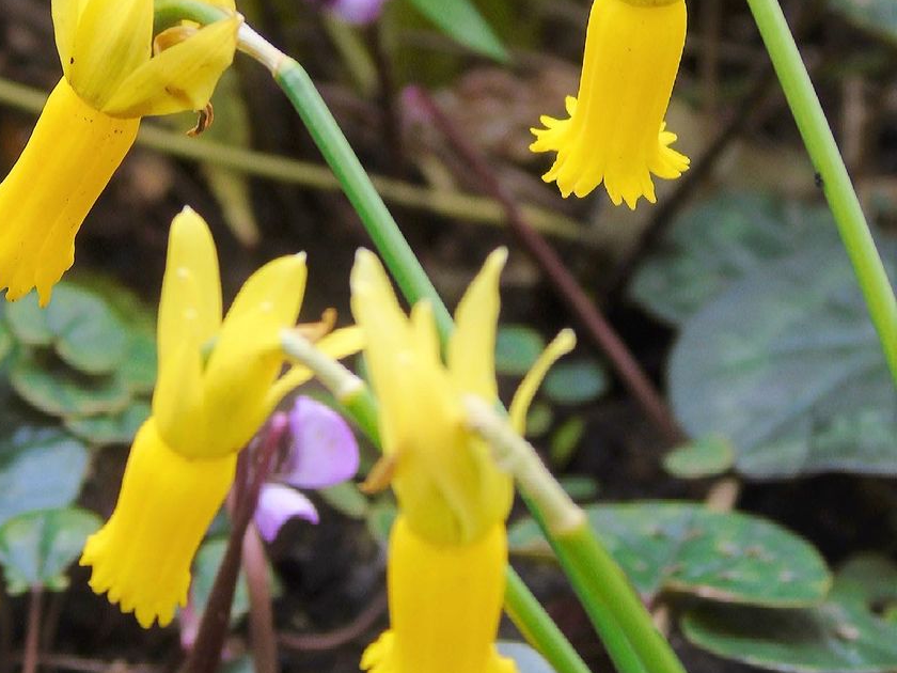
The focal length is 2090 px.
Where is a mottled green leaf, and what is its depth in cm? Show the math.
Position in the image: (698, 553)
Opposite edges: (517, 522), (829, 577)
Span in the image = √((829 − 517)² + (577 − 522)²) = 317 px
True span ≈ 3.2 cm
Distance from the camera = focal length × true span ÷ span in the image = 2090 × 3.2 ÷ 317 = 21.1 cm
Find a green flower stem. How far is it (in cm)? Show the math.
Position in the image: (348, 173)
Opposite edges: (246, 25), (449, 332)
Span in the image = √((449 − 246)² + (332 − 25)²) = 368 px
True span ≈ 2.6 cm
Distance from the camera = focal length × true span ÷ span in the image = 2090 × 2.6 ÷ 368 = 14.8 cm
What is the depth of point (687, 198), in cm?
30.3
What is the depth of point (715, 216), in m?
0.312
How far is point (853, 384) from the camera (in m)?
0.260
